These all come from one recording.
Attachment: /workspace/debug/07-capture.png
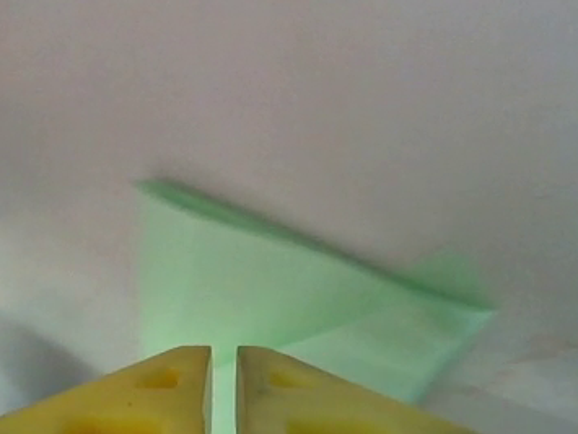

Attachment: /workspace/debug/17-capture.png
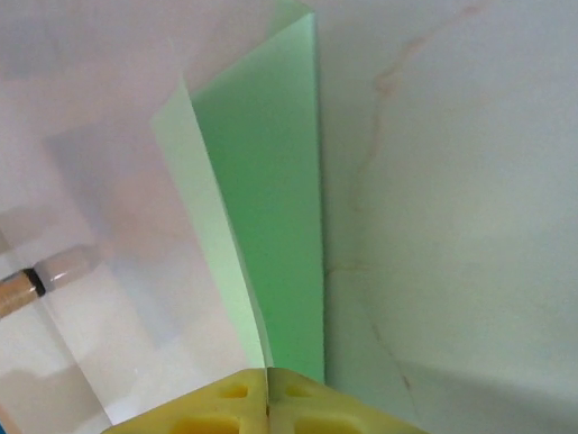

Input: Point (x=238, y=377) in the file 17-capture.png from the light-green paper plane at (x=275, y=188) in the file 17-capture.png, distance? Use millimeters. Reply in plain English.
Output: Best guess: 52 mm.
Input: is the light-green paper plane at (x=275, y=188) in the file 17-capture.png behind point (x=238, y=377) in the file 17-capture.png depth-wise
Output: yep
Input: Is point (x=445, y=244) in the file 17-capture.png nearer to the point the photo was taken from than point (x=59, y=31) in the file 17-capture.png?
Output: yep
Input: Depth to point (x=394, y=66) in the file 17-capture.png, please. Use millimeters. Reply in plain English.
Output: Depth: 81 mm.
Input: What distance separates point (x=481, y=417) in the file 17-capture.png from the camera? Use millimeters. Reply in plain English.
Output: It's 102 mm away.
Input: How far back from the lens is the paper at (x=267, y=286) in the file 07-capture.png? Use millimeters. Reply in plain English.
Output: I'd estimate 142 mm.
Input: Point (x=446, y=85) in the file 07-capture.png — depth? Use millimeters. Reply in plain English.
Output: Estimated at 104 mm.
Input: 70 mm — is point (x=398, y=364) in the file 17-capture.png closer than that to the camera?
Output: nope
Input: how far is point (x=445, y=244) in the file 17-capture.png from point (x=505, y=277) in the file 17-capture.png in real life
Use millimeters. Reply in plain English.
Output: Somewhere around 12 mm.
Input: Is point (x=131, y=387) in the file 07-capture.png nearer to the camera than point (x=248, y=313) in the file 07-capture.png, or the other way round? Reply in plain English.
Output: Point (x=131, y=387) in the file 07-capture.png, by the look of it.
